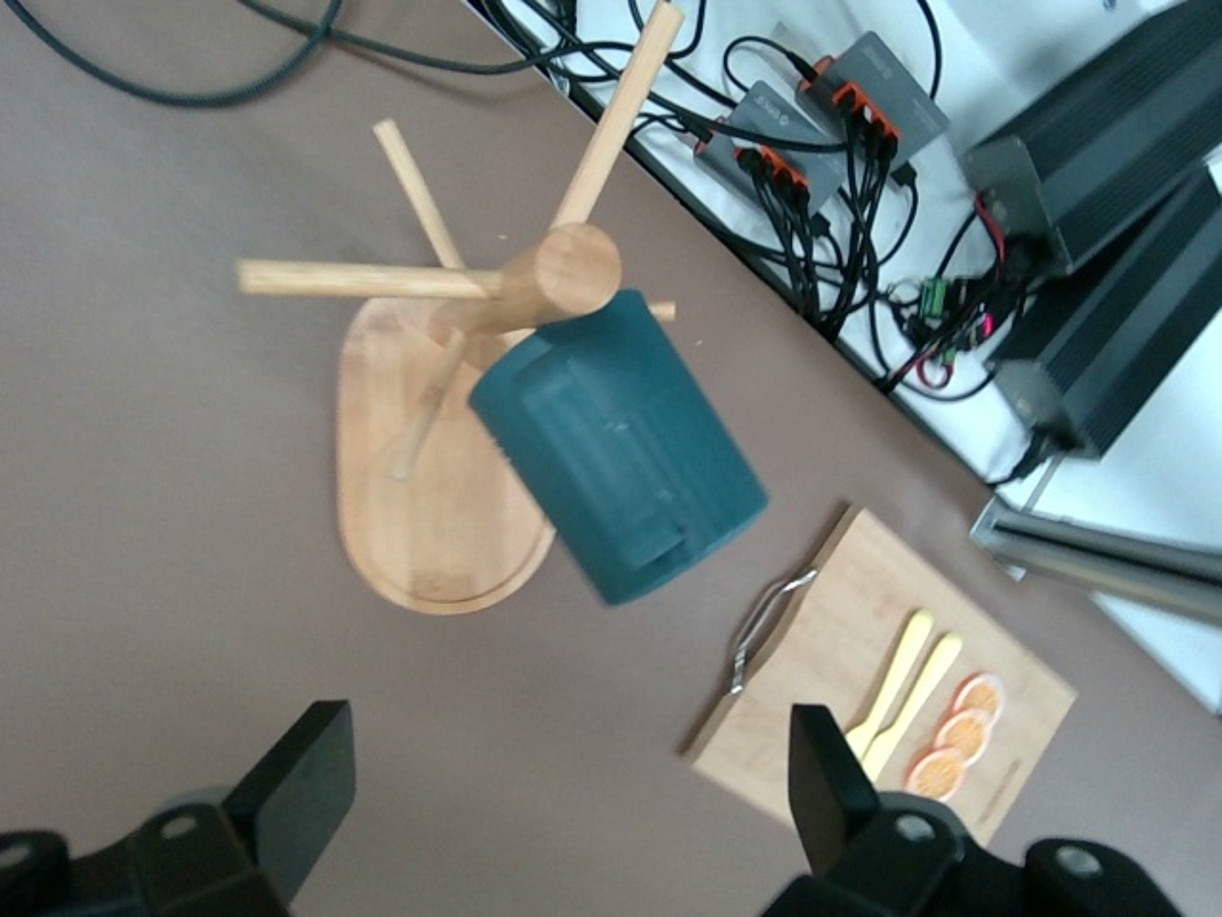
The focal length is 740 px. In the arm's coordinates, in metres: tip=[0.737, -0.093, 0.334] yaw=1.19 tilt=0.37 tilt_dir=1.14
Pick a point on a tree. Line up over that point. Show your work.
Tree: at (413, 514)
Where the gripper would land: (416, 518)
Error right in the image ≈ -0.001 m
Error up in the image ≈ 0.003 m
Image right, in the arm's axes = (cos(yaw), sin(yaw)) = (cos(1.19), sin(1.19)) = (0.372, 0.928)
Image up, in the arm's axes = (-sin(yaw), cos(yaw)) = (-0.928, 0.372)
Move = error right × image right + error up × image up = -0.001 × (0.372, 0.928) + 0.003 × (-0.928, 0.372) = (-0.003, 0.000) m
Goal = tip + move = (0.737, -0.093) + (-0.003, 0.000) = (0.734, -0.093) m
Length of the move = √((-0.003)² + 0.000²) = 0.003 m
Already lined up (within 0.02 m)? 0.003 < 0.02, so yes
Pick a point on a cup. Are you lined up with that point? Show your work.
Cup: at (615, 447)
Where the gripper would land: (416, 518)
Error right in the image ≈ 0.040 m
Error up in the image ≈ 0.060 m
Image right, in the arm's axes = (cos(yaw), sin(yaw)) = (cos(1.19), sin(1.19)) = (0.372, 0.928)
Image up, in the arm's axes = (-sin(yaw), cos(yaw)) = (-0.928, 0.372)
Move = error right × image right + error up × image up = 0.040 × (0.372, 0.928) + 0.060 × (-0.928, 0.372) = (-0.041, 0.059) m
Goal = tip + move = (0.737, -0.093) + (-0.041, 0.059) = (0.696, -0.034) m
Length of the move = √((-0.041)² + 0.059²) = 0.072 m
Lined up (within 0.02 m)? 0.072 ≥ 0.02, so no
